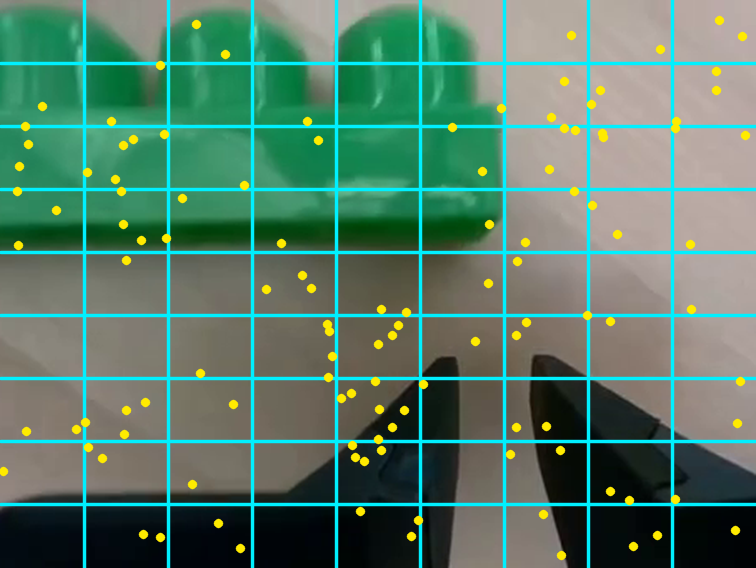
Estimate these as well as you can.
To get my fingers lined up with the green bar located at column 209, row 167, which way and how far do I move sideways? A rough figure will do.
46 mm left.

